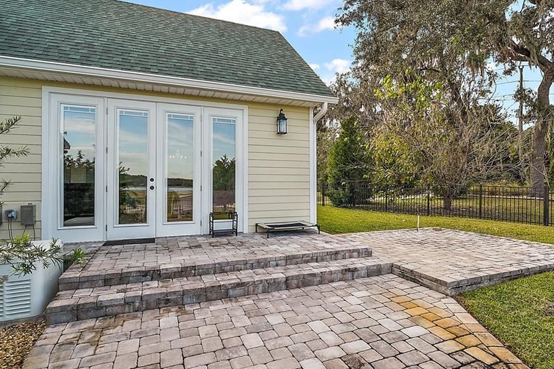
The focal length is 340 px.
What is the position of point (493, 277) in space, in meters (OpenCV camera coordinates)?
(2.66, 1.14, 3.95)

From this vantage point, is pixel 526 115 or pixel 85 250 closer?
pixel 85 250

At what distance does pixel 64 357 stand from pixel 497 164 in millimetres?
11412

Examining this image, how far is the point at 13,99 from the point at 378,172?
10314 mm

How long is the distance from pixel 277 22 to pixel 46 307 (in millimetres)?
11183

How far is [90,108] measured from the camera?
5496 millimetres

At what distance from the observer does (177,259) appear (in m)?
4.28

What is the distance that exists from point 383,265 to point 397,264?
0.21 meters

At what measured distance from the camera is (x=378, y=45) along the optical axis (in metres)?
14.2

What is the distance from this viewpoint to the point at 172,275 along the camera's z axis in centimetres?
394

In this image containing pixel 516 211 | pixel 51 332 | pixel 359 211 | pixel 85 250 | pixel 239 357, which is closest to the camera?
pixel 239 357

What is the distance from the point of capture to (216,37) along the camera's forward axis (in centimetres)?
746

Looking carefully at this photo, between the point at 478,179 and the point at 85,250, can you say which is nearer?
the point at 85,250

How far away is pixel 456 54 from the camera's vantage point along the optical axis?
1093 cm

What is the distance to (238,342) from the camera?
2.68m

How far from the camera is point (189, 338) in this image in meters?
2.78

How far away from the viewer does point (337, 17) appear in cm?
1548

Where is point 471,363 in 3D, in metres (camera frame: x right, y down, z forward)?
(1.38, 1.28, 2.27)

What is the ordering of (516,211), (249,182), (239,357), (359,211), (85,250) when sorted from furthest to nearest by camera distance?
1. (359,211)
2. (516,211)
3. (249,182)
4. (85,250)
5. (239,357)

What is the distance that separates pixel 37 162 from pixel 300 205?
4.31 metres

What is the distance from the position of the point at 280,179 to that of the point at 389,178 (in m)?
6.58

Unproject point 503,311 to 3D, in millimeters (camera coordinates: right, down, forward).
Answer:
(2228, 1250, 3137)

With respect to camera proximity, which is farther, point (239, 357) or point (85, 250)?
point (85, 250)
